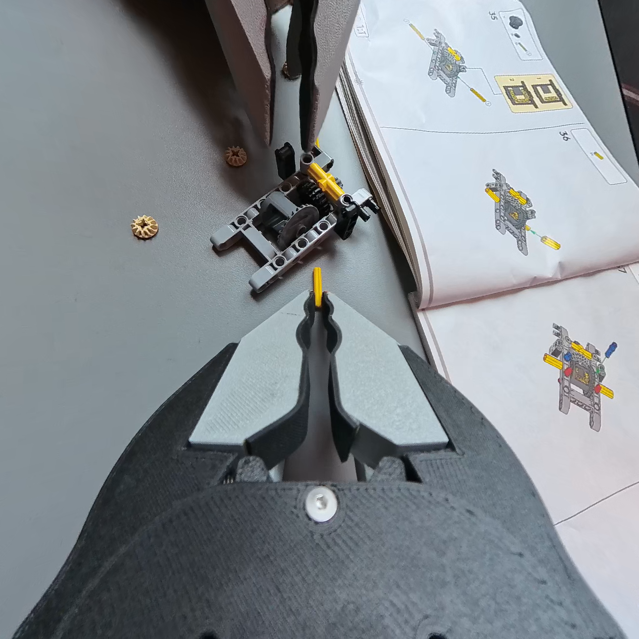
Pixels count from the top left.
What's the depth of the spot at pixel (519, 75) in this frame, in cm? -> 22.1 cm or so.
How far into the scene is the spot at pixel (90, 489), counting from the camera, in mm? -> It's about 117 mm away.
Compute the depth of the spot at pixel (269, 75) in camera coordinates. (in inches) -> I'd say 4.5 in.
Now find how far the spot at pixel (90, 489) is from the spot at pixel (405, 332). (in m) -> About 0.171 m apart.
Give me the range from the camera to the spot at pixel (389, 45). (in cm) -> Its depth is about 20.0 cm.
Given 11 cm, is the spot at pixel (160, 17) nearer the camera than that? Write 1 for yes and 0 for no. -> 0
